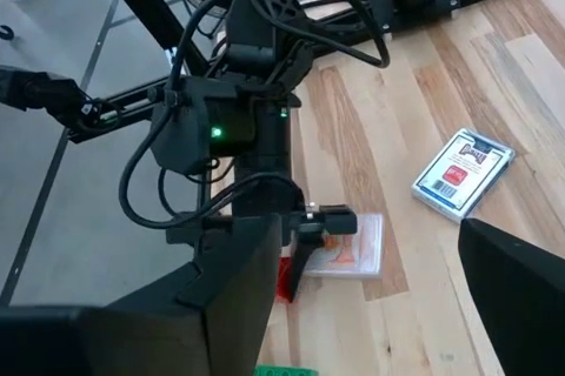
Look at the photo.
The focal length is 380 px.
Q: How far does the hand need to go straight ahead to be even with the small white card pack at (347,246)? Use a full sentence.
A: The small white card pack at (347,246) lies ahead of the gripper tips, along the gripper axis, by 26.2 centimetres.
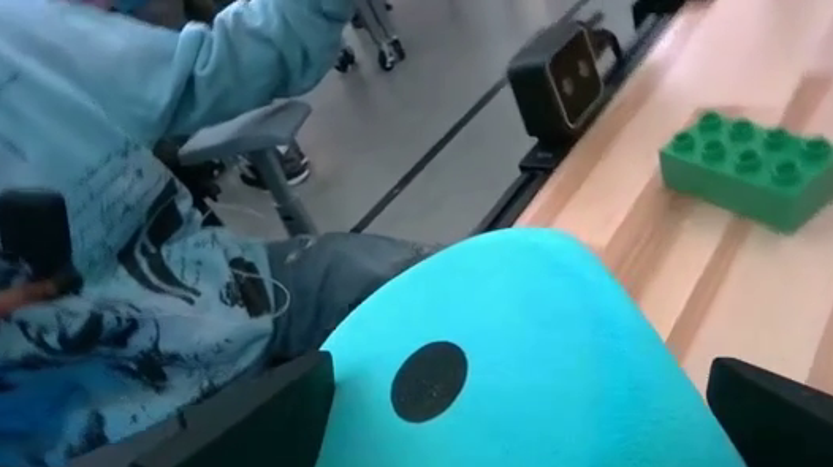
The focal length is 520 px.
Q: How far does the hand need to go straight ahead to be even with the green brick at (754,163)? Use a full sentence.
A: The green brick at (754,163) lies ahead of the gripper tips, along the gripper axis, by 10.6 centimetres.
